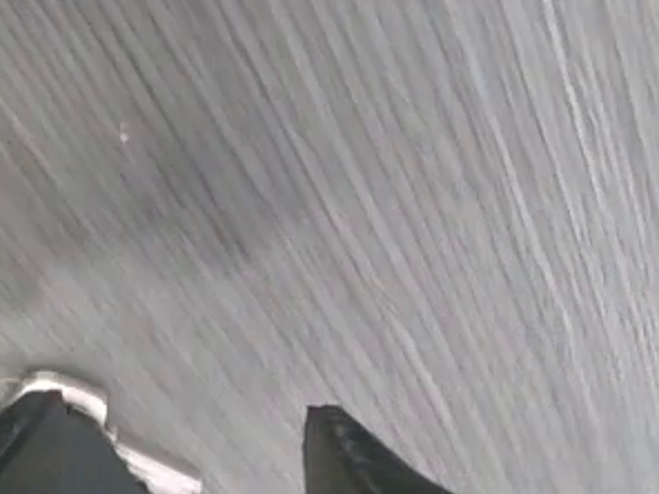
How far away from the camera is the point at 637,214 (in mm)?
209

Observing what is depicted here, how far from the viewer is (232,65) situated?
153mm

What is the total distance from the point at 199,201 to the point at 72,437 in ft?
0.185

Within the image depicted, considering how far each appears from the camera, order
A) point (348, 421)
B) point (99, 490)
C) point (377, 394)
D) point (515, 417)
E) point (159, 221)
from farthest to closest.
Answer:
point (515, 417) > point (377, 394) > point (99, 490) > point (159, 221) > point (348, 421)

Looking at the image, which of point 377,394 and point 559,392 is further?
point 559,392

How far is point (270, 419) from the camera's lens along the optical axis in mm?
195

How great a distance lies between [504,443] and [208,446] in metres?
0.082

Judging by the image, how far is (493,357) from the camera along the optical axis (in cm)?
21.3

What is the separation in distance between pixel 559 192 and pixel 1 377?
4.84 inches

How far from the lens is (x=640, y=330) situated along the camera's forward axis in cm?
22.9

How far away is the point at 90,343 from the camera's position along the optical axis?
0.549ft

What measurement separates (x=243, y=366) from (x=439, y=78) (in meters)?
0.070

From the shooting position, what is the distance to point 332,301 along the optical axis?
186mm

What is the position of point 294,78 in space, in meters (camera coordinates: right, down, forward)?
(-0.007, -0.030, 0.159)

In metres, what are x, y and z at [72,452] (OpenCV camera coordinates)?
(-0.054, 0.043, 0.175)

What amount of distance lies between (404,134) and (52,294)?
0.074 m

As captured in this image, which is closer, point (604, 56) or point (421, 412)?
point (604, 56)

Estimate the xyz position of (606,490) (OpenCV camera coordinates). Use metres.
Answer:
(0.078, 0.070, 0.258)

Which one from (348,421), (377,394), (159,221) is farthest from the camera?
(377,394)

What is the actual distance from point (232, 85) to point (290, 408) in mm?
77

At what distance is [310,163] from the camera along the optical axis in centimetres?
16.8

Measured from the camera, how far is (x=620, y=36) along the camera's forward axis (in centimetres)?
18.3
